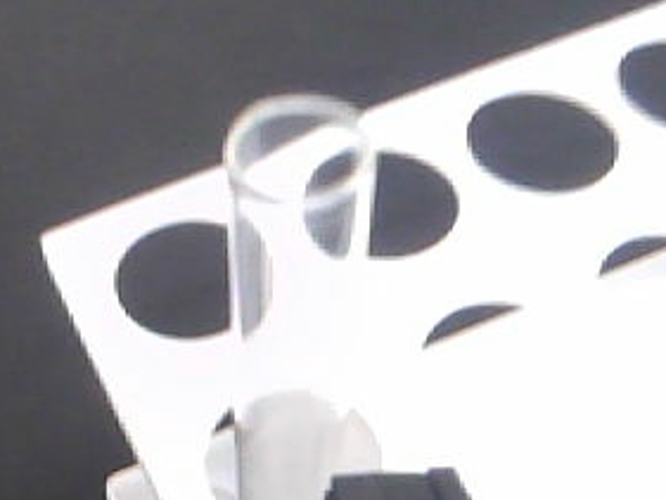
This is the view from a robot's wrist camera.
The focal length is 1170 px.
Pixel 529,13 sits 0.371 m from the camera.
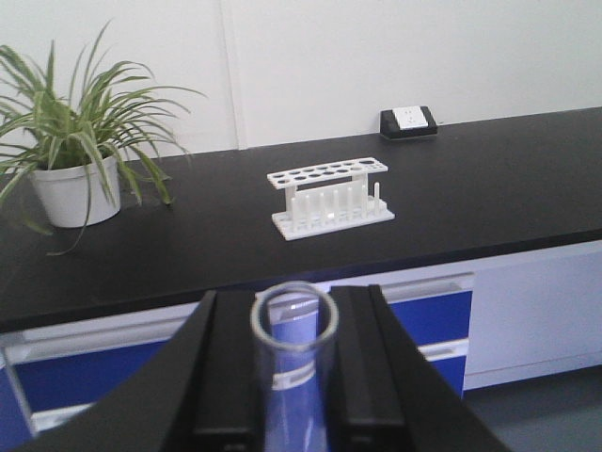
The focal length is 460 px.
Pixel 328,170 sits 0.869 m from the camera.
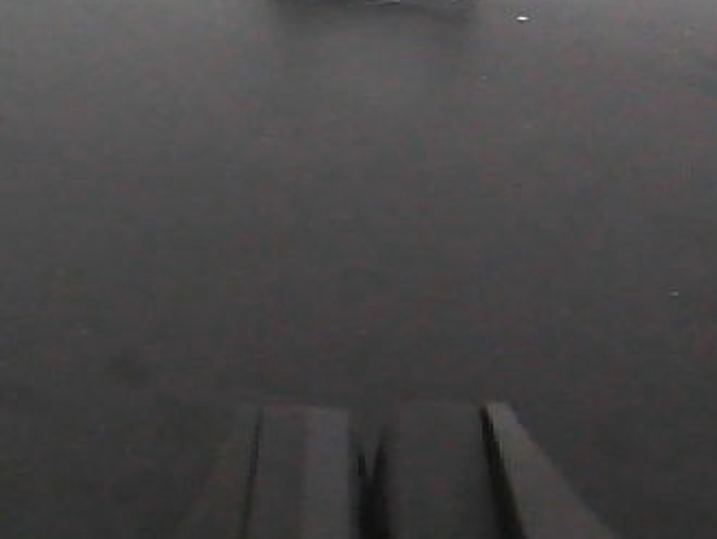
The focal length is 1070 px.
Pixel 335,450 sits 0.104 m from the camera.
